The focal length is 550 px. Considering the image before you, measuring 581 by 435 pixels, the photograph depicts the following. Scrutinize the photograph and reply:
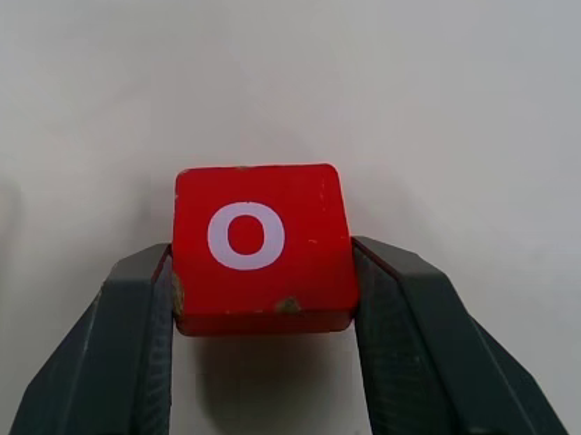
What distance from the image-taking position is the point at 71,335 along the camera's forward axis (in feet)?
0.223

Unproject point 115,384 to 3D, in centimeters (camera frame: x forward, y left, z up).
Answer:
(6.0, 2.0, -1.9)

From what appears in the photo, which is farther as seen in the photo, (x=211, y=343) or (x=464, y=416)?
(x=211, y=343)

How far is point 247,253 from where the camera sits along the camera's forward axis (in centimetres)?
9.7

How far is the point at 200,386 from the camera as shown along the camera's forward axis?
0.106 meters

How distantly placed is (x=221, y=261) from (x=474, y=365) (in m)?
0.046

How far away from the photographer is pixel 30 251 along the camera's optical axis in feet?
0.362

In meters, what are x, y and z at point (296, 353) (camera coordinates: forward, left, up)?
(0.111, -0.001, -0.027)

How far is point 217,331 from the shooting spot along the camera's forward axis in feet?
0.315

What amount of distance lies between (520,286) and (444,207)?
0.023 metres

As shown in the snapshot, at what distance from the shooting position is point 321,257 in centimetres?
9.7

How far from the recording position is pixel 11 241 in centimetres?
11.1

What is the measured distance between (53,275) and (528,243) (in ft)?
0.333

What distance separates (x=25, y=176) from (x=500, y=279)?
0.105 m

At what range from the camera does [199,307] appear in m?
0.091

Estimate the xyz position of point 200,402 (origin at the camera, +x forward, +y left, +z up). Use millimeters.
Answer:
(104, 17, -35)

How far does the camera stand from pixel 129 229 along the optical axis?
0.380ft

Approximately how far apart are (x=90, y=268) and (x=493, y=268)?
8.5 cm

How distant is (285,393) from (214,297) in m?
0.028

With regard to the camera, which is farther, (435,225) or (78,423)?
(435,225)

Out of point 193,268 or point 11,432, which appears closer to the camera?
point 11,432
